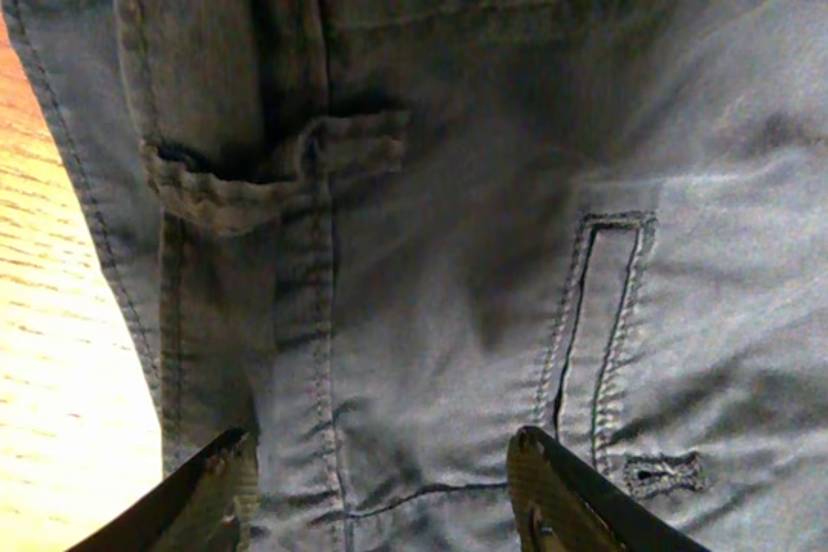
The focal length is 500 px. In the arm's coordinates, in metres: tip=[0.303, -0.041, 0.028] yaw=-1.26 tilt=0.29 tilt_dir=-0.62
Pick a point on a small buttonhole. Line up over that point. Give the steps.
Small buttonhole: pixel (663, 469)
Going straight down, the gripper lands at: (345, 366)
Error right in the picture ≈ 0.100 m
Error up in the picture ≈ -0.043 m
Picture right, in the arm's axes = (cos(yaw), sin(yaw)) = (cos(-1.26), sin(-1.26)) = (0.306, -0.952)
Picture up, in the arm's axes = (-sin(yaw), cos(yaw)) = (0.952, 0.306)
Move = error right · picture right + error up · picture up = 0.100 · (0.306, -0.952) + (-0.043) · (0.952, 0.306) = (-0.010, -0.108) m
Target = tip + move = (0.303, -0.041) + (-0.010, -0.108) = (0.293, -0.149) m
Length of the move = √((-0.010)² + (-0.108)²) = 0.108 m
Already lined up (within 0.02 m)? 0.108 ≥ 0.02, so no
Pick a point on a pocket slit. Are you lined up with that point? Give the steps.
Pocket slit: pixel (603, 331)
Going straight down, the gripper lands at: (345, 366)
Error right in the picture ≈ 0.072 m
Error up in the picture ≈ 0.006 m
Picture right, in the arm's axes = (cos(yaw), sin(yaw)) = (cos(-1.26), sin(-1.26)) = (0.306, -0.952)
Picture up, in the arm's axes = (-sin(yaw), cos(yaw)) = (0.952, 0.306)
Move = error right · picture right + error up · picture up = 0.072 · (0.306, -0.952) + 0.006 · (0.952, 0.306) = (0.028, -0.067) m
Target = tip + move = (0.303, -0.041) + (0.028, -0.067) = (0.331, -0.108) m
Length of the move = √(0.028² + (-0.067)²) = 0.073 m
Lined up (within 0.02 m)? 0.073 ≥ 0.02, so no
